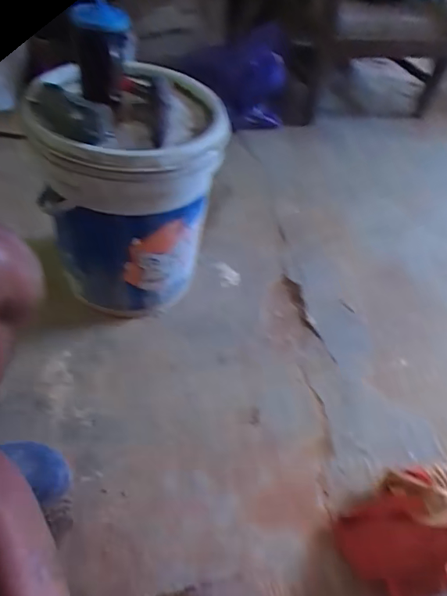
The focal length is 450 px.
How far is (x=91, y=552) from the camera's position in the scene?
61.8 centimetres

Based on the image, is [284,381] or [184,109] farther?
[284,381]

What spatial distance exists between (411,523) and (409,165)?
3.260ft

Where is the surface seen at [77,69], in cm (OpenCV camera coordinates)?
(-24.0, -37.6, 73.5)

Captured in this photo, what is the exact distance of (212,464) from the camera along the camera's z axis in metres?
0.72

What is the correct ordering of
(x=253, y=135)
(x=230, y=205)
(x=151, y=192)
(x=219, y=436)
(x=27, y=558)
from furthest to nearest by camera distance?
(x=253, y=135)
(x=230, y=205)
(x=219, y=436)
(x=151, y=192)
(x=27, y=558)

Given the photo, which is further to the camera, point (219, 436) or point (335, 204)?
point (335, 204)

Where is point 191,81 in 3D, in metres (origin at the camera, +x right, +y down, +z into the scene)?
(-0.058, -0.385, 0.797)

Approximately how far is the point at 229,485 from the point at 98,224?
46.5 centimetres

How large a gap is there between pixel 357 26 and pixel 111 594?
4.867ft

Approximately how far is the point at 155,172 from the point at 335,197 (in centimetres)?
75.5

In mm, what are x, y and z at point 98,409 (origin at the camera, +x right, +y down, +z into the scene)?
(-209, 186, 745)

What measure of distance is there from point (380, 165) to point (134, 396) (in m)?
1.00

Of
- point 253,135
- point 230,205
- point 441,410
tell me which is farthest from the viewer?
point 253,135

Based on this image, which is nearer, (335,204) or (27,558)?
(27,558)

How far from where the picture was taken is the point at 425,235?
1126 mm

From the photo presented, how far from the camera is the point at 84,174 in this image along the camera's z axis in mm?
634

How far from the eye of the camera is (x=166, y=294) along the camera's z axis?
0.87 m

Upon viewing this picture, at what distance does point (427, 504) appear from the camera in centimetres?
63.2

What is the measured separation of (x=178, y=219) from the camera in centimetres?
72.1

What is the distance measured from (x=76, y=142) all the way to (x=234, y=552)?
2.037 feet

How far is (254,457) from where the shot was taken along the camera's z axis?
0.74 meters

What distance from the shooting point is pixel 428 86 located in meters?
1.73
